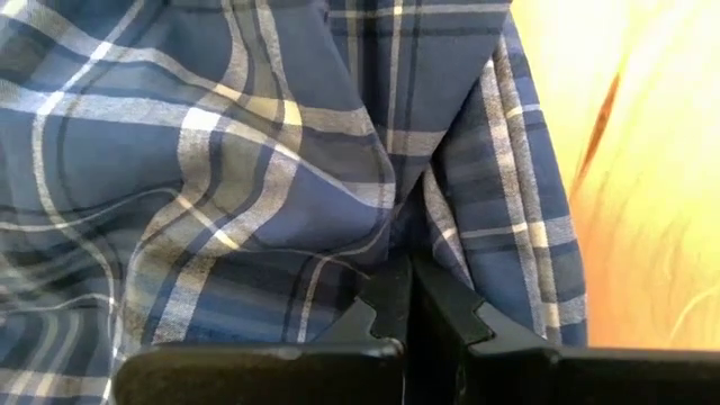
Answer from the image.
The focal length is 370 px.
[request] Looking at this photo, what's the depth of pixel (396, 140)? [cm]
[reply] About 9.2 cm from the camera.
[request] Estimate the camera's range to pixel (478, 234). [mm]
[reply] It's 91 mm away.
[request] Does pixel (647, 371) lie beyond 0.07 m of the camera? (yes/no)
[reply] no
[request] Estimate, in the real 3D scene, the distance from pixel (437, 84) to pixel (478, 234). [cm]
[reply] roughly 3.8 cm
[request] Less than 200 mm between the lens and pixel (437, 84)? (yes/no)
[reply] yes
